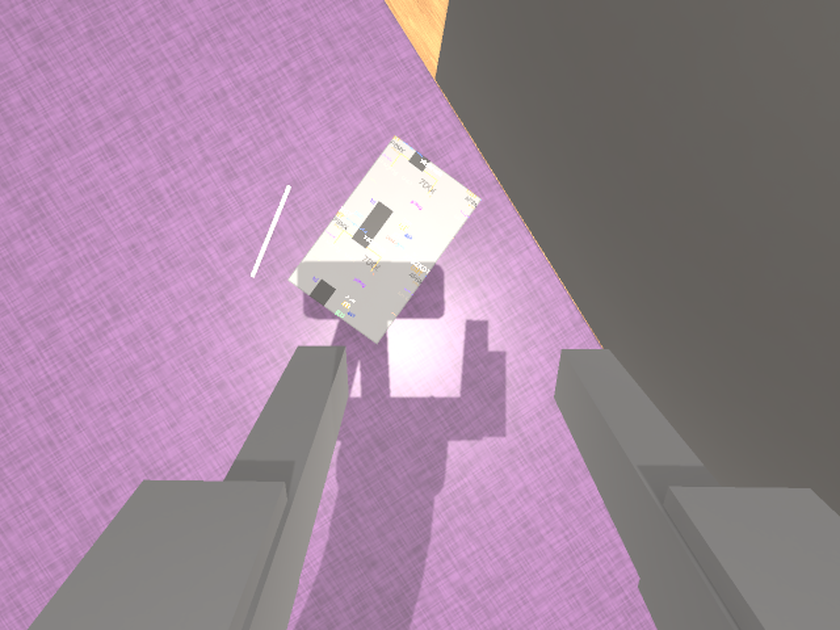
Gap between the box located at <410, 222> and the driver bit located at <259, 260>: 3 centimeters
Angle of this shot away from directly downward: 4 deg
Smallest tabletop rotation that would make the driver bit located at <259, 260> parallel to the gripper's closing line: 69 deg
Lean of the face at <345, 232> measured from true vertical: 90 deg
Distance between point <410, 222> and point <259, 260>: 12 centimeters
